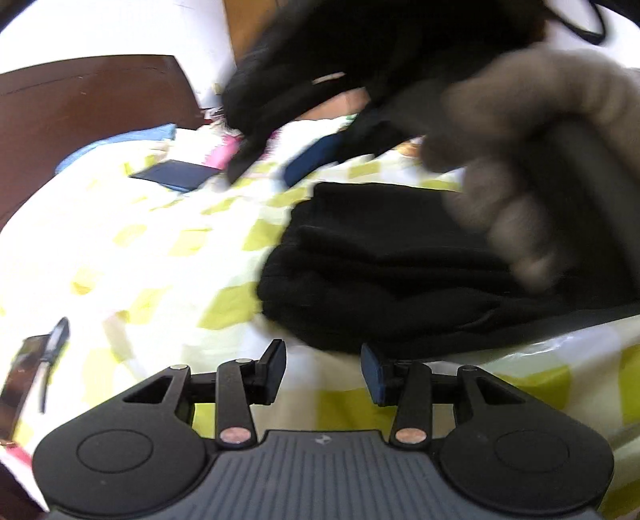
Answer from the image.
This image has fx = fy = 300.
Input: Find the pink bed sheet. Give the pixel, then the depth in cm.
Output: Can't see any pink bed sheet
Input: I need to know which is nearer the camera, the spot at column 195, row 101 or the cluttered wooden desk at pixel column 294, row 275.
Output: Not in frame
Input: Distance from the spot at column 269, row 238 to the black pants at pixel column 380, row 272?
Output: 17.2 cm
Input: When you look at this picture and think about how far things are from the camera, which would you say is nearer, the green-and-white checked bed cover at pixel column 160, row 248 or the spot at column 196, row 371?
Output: The spot at column 196, row 371
